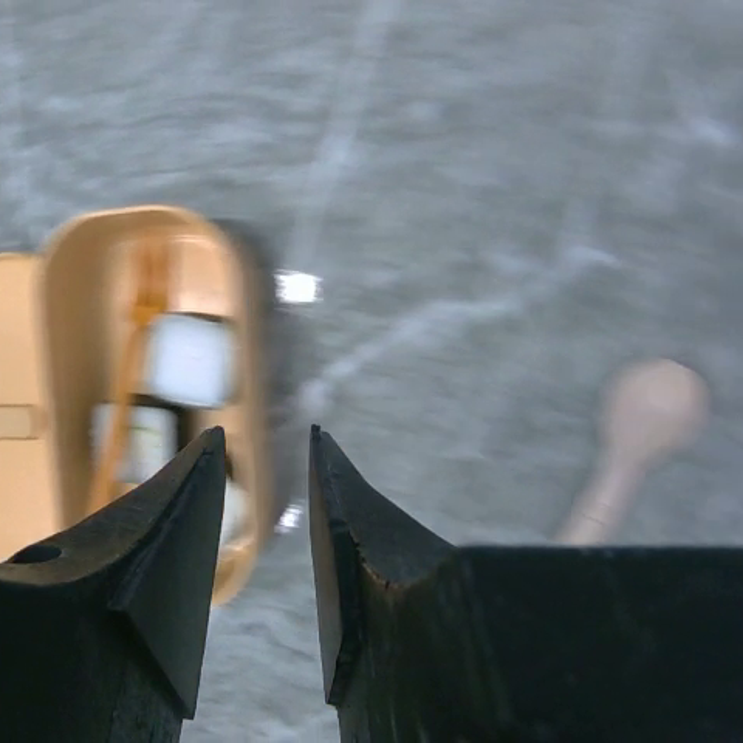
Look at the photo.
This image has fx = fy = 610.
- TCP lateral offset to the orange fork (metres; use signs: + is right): -0.06
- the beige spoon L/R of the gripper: right
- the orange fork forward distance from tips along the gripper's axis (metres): 0.16
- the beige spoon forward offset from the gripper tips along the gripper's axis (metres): 0.07
